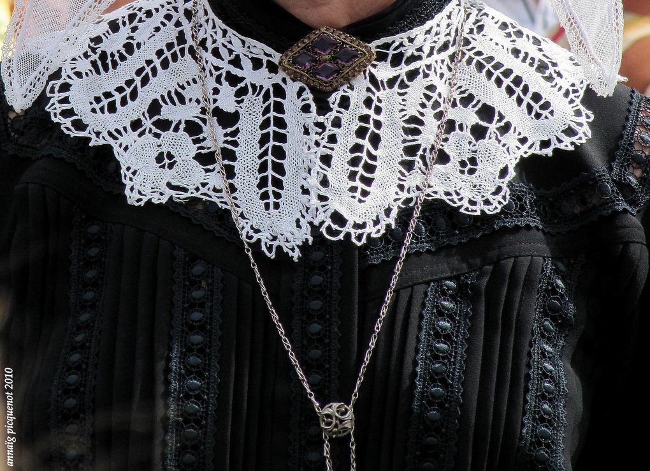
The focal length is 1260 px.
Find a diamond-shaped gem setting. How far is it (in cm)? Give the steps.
Position in the image: (326, 59)
Edge pixels: (280, 64), (374, 53)
Size in the image = √((374 − 280)² + (64 − 53)²) = 95 px
Actual size ≈ 5.7 cm
Depth = focal length × actual size / size in the image = 1260 × 5.7 / 95 = 75.6 cm
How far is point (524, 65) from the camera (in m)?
0.789
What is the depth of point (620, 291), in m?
0.765
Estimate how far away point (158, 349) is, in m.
0.724
